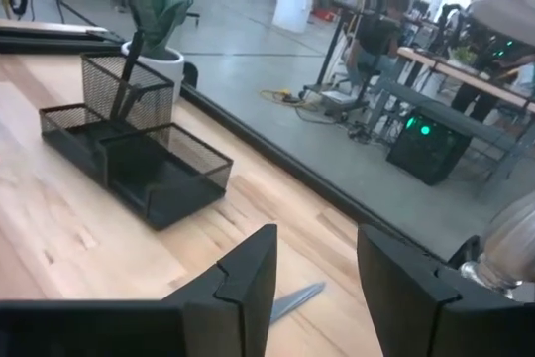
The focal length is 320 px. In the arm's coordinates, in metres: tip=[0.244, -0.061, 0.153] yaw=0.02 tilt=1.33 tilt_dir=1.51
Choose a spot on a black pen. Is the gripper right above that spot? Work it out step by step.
Black pen: at (126, 88)
Where the gripper would land: below the picture
Error right in the picture ≈ -0.167 m
Error up in the picture ≈ 0.267 m
Picture right, in the arm's axes = (cos(yaw), sin(yaw)) = (cos(0.02), sin(0.02)) = (1.000, 0.020)
Picture up, in the arm's axes = (-sin(yaw), cos(yaw)) = (-0.020, 1.000)
Move = error right × picture right + error up × picture up = -0.167 × (1.000, 0.020) + 0.267 × (-0.020, 1.000) = (-0.172, 0.264) m
Goal = tip + move = (0.244, -0.061) + (-0.172, 0.264) = (0.072, 0.203) m
Length of the move = √((-0.172)² + 0.264²) = 0.315 m
Lined up (within 0.02 m)? 0.315 ≥ 0.02, so no
